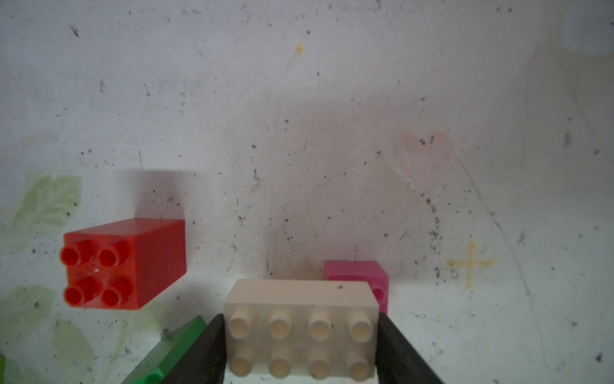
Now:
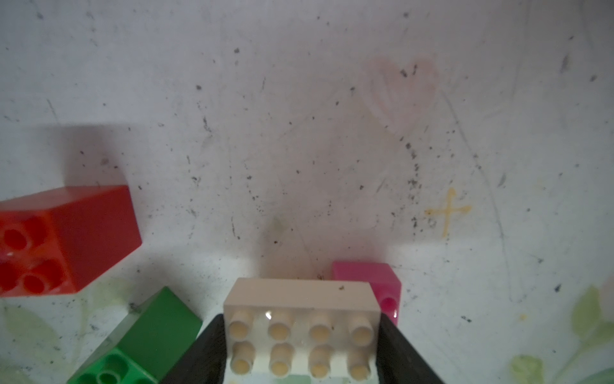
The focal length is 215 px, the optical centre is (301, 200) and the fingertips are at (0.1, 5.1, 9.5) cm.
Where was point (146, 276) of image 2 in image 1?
[184, 304]
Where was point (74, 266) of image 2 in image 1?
[140, 285]
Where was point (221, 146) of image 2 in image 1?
[265, 192]
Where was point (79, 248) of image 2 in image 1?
[143, 270]
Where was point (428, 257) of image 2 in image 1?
[453, 309]
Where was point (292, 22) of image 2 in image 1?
[331, 102]
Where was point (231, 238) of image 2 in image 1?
[264, 273]
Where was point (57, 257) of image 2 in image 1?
[131, 276]
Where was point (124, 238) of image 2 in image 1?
[175, 265]
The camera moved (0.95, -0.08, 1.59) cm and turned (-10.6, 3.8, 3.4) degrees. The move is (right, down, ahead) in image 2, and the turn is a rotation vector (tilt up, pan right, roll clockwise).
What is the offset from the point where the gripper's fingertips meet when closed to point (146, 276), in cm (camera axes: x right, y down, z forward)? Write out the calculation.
Match in image 1: (184, 304)
Lens distortion: small
Without the rotation = (184, 304) rotated by (10.6, -3.8, -3.4) degrees = (179, 268)
Shift in x = 179 - 146 = 33 px
Pixels from centre = 179 - 301 = -122 px
Depth = (focal length * move right - pixels from centre * move ahead) / shift = (215 * 0.95 - (-122) * 1.59) / 33 = (204.25 - (-193.98)) / 33 = 398.23 / 33 = 12.1 cm
Right of the camera ≈ -8.7 cm
Down from the camera ≈ 4.0 cm
From the fingertips = (right, down, depth) - fingertips = (-8.7, 4.0, 12.1) - (0.1, 5.1, 9.5) = (-8.8, -1.1, 2.6) cm
Is that point where the fingertips would close? no
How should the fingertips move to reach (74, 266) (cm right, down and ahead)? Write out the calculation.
Match in image 1: (140, 285)
Lens distortion: small
Without the rotation = (140, 285) rotated by (10.6, -3.8, -3.4) degrees = (131, 254)
Shift in x = 131 - 74 = 57 px
Pixels from centre = 131 - 301 = -170 px
Depth = (focal length * move right - pixels from centre * move ahead) / shift = (215 * 0.95 - (-170) * 1.59) / 57 = (204.25 - (-270.3)) / 57 = 474.55 / 57 = 8.3 cm
Right of the camera ≈ -8.8 cm
Down from the camera ≈ 2.4 cm
From the fingertips = (right, down, depth) - fingertips = (-8.8, 2.4, 8.3) - (0.1, 5.1, 9.5) = (-8.9, -2.7, -1.2) cm
Is that point where the fingertips would close? no
